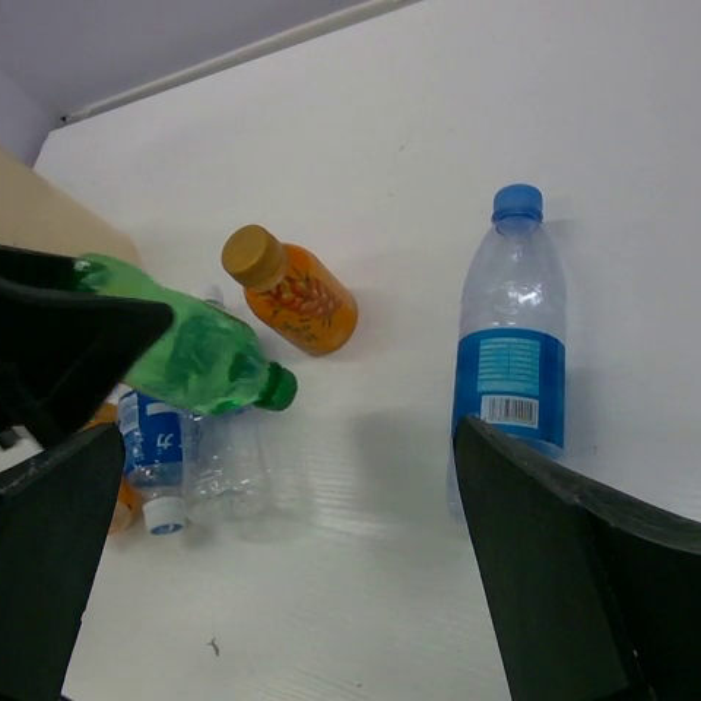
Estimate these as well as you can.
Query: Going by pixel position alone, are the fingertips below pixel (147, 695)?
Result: no
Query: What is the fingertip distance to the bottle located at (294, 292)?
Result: 25.8 centimetres
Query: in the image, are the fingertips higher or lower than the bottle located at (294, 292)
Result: lower
